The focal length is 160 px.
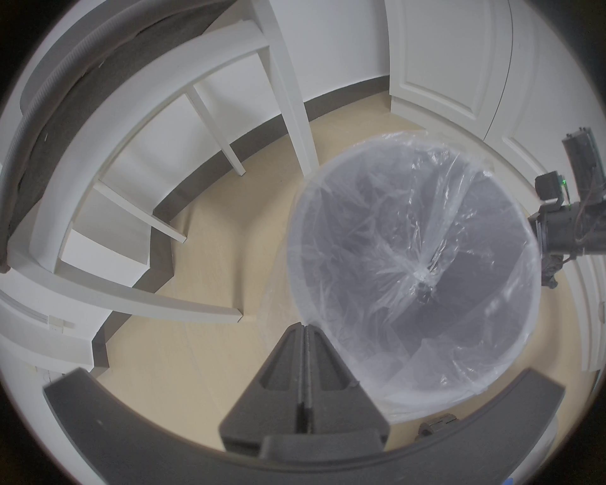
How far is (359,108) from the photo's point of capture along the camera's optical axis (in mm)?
601

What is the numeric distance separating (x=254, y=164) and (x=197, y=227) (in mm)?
318

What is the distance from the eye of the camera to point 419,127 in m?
0.47

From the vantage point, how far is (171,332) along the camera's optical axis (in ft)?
1.22

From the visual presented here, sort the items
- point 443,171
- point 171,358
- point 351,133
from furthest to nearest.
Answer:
point 351,133, point 171,358, point 443,171

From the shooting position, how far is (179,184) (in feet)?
1.71

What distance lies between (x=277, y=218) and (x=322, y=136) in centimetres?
38.8

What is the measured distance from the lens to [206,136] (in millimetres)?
461

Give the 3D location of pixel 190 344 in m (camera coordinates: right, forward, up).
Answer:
(-0.305, 0.345, -0.279)

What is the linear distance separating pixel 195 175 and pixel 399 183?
0.67m

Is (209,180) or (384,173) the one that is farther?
(209,180)

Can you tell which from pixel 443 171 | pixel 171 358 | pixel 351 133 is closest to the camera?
pixel 443 171

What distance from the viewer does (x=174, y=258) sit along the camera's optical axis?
49.3cm

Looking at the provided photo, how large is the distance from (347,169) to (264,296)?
321mm

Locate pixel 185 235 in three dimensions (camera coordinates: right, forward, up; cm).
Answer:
(-43.5, 52.6, 2.7)

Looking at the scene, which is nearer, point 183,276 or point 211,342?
point 211,342

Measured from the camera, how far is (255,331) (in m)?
0.33

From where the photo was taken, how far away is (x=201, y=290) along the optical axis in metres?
0.41

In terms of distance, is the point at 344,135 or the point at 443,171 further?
the point at 344,135

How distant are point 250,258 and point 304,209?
32.3 cm

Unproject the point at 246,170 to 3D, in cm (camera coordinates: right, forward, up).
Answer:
(-21.4, 57.7, 27.4)

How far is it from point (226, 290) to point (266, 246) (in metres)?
0.16

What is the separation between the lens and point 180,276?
0.45m
